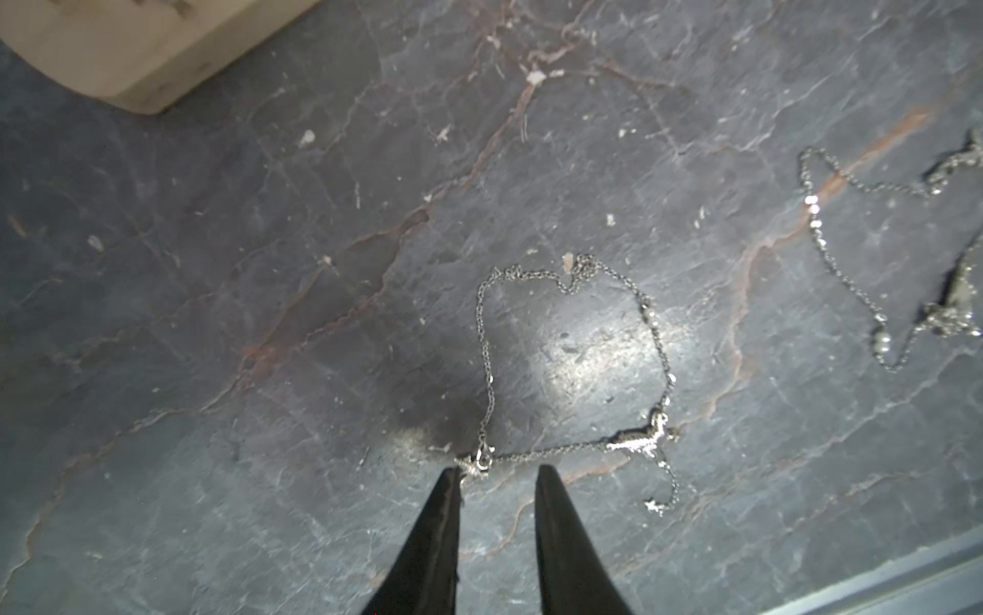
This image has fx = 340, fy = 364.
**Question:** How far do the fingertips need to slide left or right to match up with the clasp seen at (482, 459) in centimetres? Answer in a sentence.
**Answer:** I'd say 0.5 centimeters left.

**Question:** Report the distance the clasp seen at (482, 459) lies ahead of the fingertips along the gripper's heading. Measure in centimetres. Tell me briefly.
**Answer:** Something like 2.3 centimeters.

